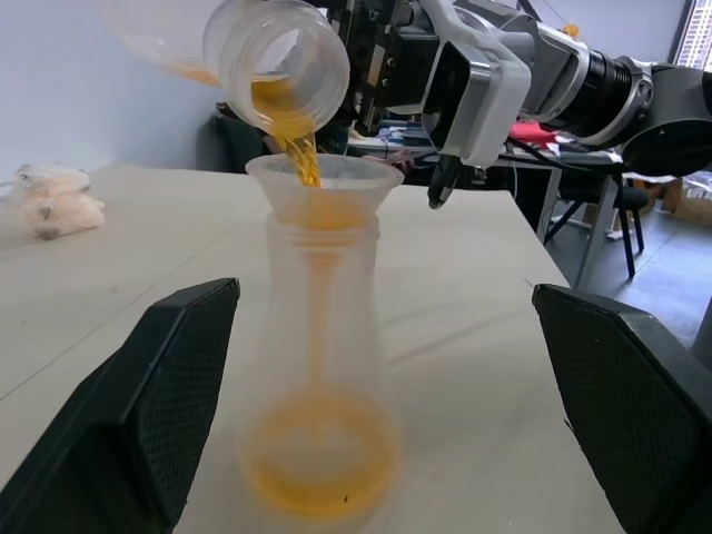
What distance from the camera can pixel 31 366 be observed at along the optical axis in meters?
0.293

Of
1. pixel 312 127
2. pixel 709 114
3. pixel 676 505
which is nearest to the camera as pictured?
pixel 676 505

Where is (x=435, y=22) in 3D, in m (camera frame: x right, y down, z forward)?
(0.036, -0.109, 0.192)

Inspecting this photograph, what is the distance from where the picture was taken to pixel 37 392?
0.888 feet

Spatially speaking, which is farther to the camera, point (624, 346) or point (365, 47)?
point (365, 47)

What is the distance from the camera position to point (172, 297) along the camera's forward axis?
0.267ft

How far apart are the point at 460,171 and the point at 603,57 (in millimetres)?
157

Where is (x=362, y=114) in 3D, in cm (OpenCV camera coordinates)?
(0.3, -7.2, 20.2)

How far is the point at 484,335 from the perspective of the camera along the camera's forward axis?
34.7 cm

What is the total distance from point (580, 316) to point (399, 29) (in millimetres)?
156

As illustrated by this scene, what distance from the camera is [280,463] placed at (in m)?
0.222

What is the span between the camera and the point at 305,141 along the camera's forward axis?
0.167 meters

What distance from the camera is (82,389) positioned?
6.0cm

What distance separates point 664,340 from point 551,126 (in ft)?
0.878

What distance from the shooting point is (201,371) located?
0.248 feet

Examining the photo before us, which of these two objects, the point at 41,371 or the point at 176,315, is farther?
the point at 41,371

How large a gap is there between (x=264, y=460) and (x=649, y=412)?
0.654 feet
